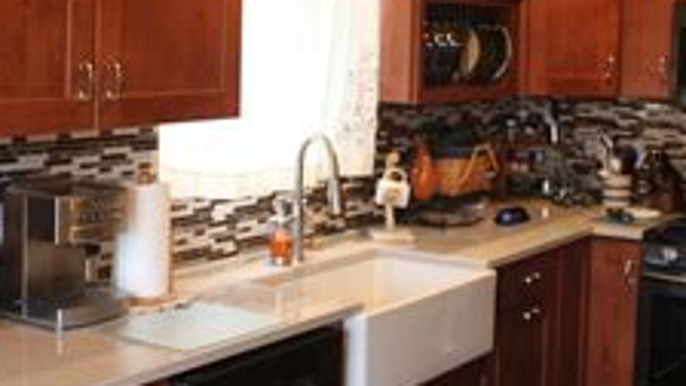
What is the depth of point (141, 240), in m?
2.951
